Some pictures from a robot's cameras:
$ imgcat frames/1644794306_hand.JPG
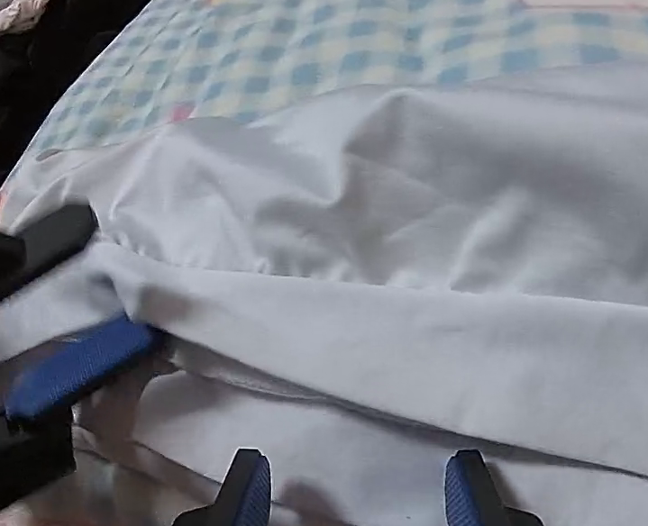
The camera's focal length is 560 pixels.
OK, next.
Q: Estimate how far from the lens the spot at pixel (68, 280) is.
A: 19.4 centimeters.
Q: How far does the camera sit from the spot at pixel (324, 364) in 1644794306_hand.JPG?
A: 13.0 centimeters.
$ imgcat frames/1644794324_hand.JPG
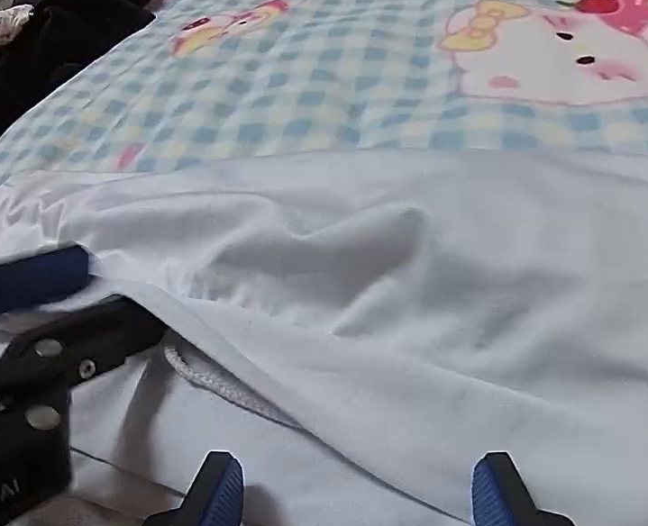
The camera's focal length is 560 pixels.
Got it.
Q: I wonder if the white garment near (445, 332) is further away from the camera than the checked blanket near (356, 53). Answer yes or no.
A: No.
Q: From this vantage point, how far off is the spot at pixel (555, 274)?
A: 12.7 centimeters.
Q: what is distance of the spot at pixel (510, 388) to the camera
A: 12.2 centimeters.
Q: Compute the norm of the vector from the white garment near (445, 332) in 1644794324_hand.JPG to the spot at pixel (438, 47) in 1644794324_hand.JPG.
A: 23.5 centimeters.
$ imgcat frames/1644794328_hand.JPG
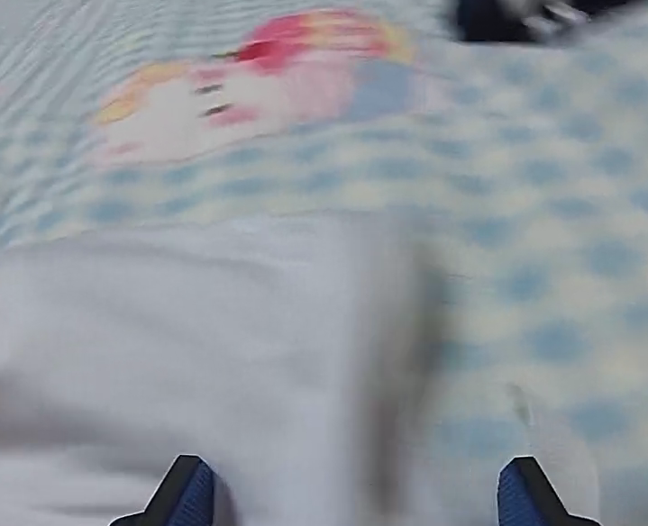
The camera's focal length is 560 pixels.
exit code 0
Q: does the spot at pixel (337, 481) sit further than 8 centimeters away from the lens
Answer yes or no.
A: Yes.
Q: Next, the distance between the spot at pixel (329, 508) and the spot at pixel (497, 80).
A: 23.2 centimeters.
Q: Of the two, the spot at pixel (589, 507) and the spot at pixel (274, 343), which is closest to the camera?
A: The spot at pixel (589, 507).
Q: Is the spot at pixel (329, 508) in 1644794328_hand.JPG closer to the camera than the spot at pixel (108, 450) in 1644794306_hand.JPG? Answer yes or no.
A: Yes.
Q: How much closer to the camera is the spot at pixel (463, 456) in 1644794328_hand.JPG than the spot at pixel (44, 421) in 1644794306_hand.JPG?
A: 3.1 centimeters.
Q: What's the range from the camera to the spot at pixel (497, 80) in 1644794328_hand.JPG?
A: 26.5 centimeters.
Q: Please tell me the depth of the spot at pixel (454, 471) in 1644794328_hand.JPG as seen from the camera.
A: 12.4 centimeters.
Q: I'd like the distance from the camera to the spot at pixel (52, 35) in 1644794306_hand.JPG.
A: 45.9 centimeters.
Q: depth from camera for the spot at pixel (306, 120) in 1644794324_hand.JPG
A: 28.6 centimeters.
